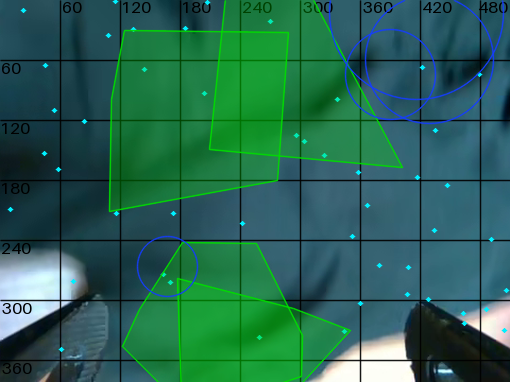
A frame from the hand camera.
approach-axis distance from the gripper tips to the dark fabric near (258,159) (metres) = 0.15
